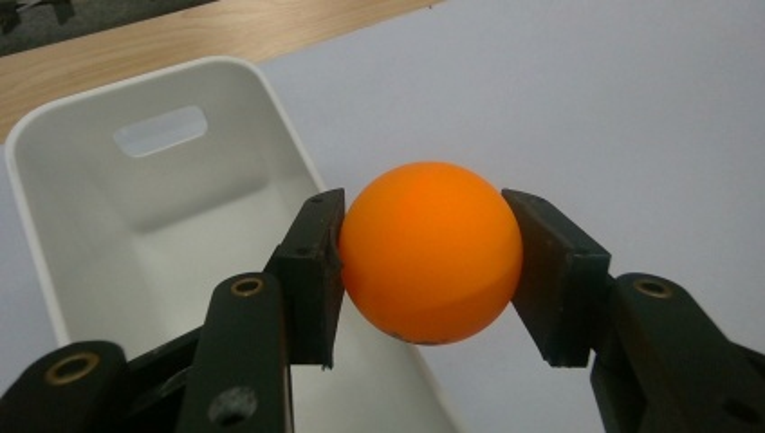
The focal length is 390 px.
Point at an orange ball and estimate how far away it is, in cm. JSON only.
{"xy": [432, 248], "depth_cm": 8.2}
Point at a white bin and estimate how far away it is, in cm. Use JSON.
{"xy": [166, 179], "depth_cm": 21.3}
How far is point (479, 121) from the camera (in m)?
0.301
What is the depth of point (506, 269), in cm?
8.5
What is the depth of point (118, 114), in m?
0.172
